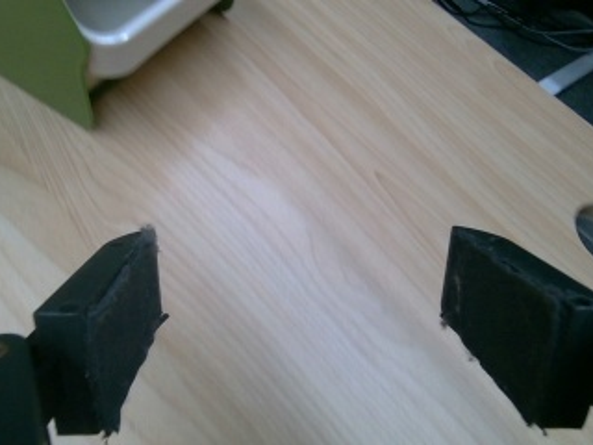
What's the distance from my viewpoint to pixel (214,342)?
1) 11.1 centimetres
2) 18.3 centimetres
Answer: 2
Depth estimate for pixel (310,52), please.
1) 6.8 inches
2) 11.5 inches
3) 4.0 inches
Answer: 2
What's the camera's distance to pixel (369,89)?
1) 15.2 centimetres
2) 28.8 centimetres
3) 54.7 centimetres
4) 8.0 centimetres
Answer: 2
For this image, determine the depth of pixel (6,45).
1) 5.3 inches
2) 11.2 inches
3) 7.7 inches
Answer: 3
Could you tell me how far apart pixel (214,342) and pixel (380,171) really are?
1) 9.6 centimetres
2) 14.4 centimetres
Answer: 2
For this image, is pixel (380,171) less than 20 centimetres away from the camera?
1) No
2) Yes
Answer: 1
